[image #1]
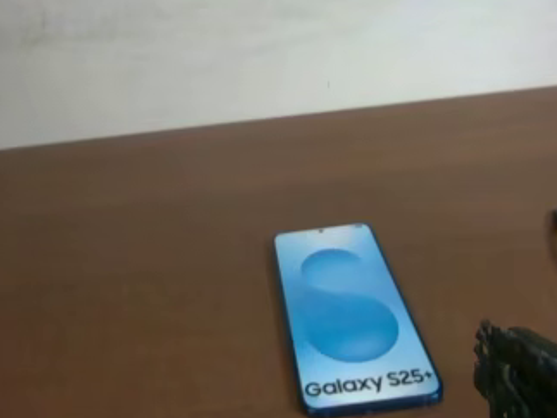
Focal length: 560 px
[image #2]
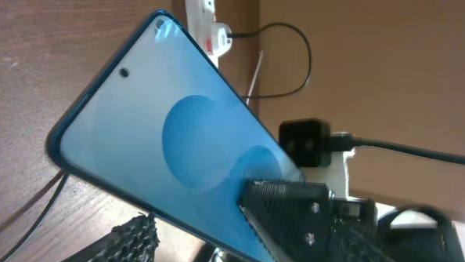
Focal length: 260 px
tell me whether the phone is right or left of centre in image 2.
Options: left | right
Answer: left
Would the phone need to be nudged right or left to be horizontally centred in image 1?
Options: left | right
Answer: left
